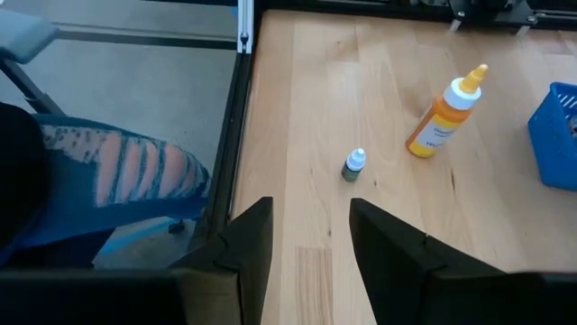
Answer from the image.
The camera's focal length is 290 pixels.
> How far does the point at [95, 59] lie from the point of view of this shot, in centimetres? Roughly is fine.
151 cm
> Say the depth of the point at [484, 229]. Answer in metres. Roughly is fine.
0.30 m
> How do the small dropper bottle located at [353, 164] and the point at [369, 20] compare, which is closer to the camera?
the small dropper bottle located at [353, 164]
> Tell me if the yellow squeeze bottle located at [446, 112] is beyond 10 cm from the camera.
yes
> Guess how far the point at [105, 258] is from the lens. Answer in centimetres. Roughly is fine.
102 cm
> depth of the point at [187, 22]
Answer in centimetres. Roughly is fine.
168 cm
